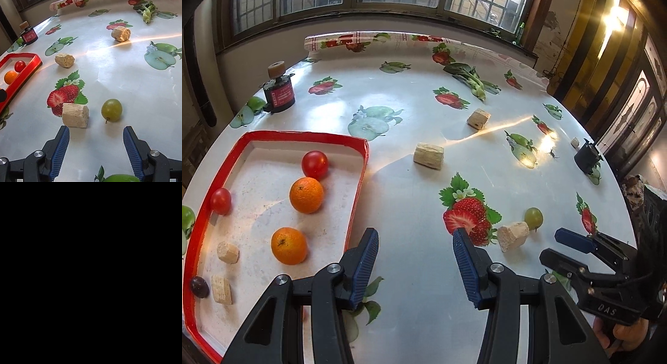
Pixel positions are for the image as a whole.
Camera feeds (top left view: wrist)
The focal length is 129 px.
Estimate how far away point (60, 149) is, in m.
0.090
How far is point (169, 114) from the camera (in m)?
0.146
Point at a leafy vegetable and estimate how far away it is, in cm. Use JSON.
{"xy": [146, 10], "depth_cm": 31.0}
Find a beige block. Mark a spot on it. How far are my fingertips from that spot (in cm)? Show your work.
Where the fingertips would meet: at (96, 131), depth ≈ 12.9 cm
Beige block: at (75, 114), depth ≈ 15.1 cm
Forward = object depth - fingertip depth = 15.1 - 12.9 = 2.2 cm
Right of the fingertips ≈ -2.5 cm
Down from the fingertips ≈ -1.3 cm
Straight-line distance = sqrt(forward^2 + right^2 + down^2) = sqrt(2.2^2 + (-2.5)^2 + (-1.3)^2) = 3.6 cm
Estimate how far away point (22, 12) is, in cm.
155.8
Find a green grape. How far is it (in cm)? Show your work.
Pixel: (111, 109)
Opposite edges: (110, 99), (112, 122)
Span in the image = sqrt((112 - 110)^2 + (122 - 99)^2) = 23 px
Real span ≈ 2.8 cm
Depth = focal length * real span / span in the image = 129 * 2.8 / 23 = 15.7 cm
